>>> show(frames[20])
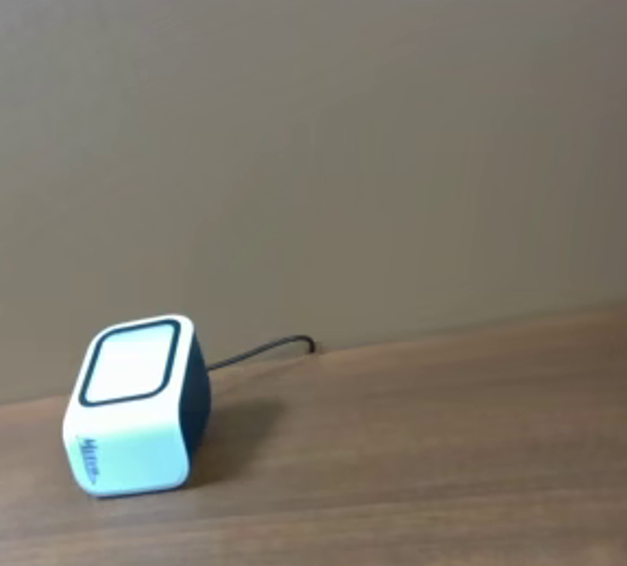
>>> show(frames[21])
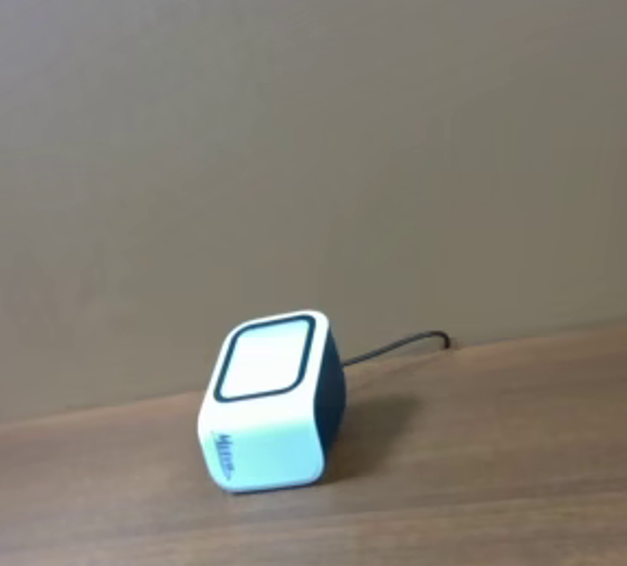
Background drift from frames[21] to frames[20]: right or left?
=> left
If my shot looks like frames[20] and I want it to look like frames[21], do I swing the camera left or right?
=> left
